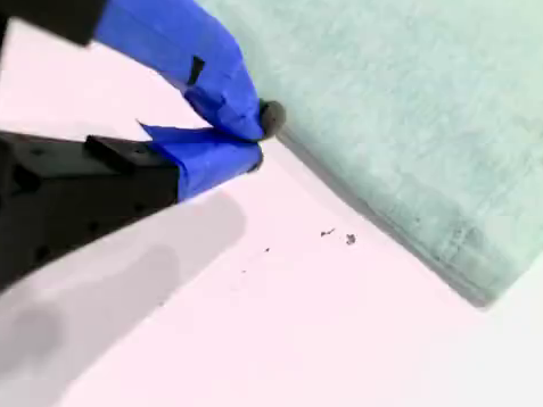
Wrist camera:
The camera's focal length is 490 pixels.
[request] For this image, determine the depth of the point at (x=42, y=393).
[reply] 13.5 cm
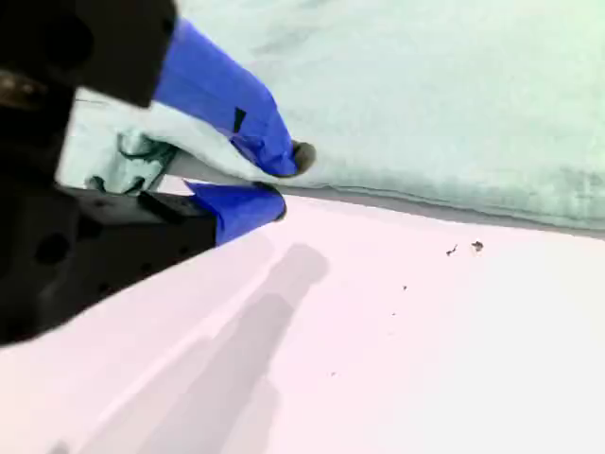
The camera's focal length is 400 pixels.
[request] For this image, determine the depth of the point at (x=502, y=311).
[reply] 11.2 cm
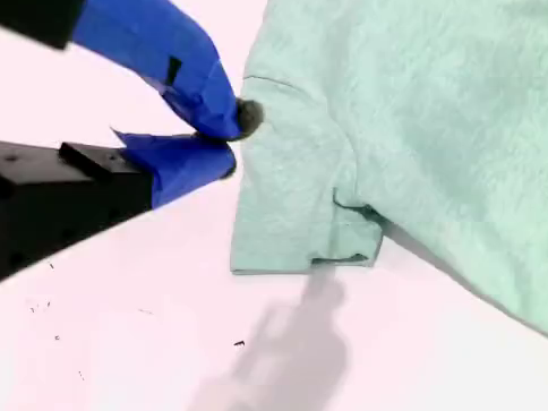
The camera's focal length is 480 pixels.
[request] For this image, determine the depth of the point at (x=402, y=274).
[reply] 16.7 cm
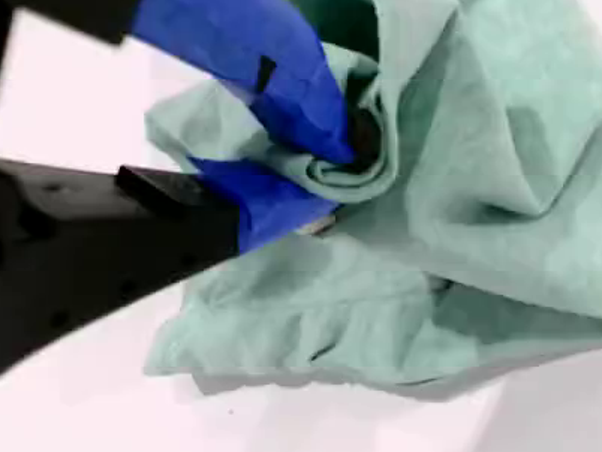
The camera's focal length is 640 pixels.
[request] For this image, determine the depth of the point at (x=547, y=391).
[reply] 15.8 cm
